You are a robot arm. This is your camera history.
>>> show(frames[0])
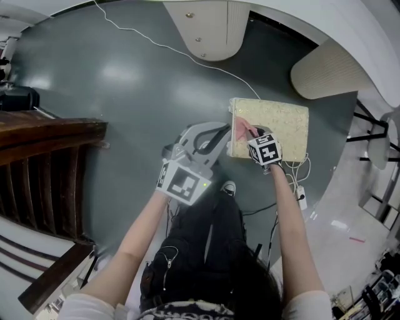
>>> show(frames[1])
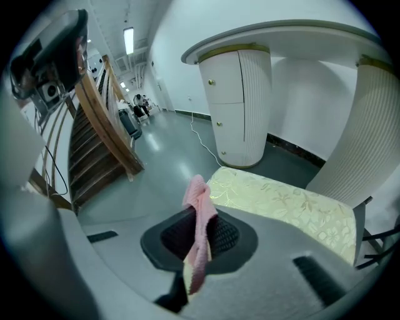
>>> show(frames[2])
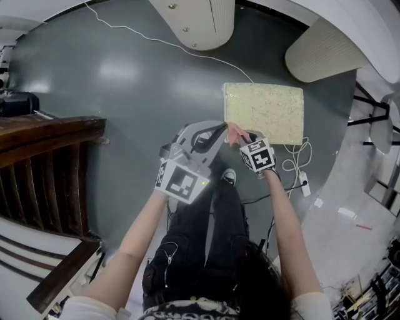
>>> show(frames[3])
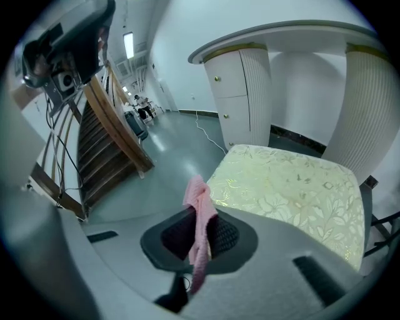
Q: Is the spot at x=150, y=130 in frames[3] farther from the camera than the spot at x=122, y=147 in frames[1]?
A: yes
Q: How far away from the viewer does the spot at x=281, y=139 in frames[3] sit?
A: 0.74 meters
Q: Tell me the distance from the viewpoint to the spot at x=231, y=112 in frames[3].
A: 0.52 meters
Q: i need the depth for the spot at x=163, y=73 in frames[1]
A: 2.00 meters
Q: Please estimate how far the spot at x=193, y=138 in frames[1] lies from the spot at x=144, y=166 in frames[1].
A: 0.71 meters
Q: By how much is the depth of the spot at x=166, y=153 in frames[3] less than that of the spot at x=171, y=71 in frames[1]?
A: 0.43 meters
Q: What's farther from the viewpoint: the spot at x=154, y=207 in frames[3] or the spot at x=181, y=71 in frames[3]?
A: the spot at x=181, y=71 in frames[3]
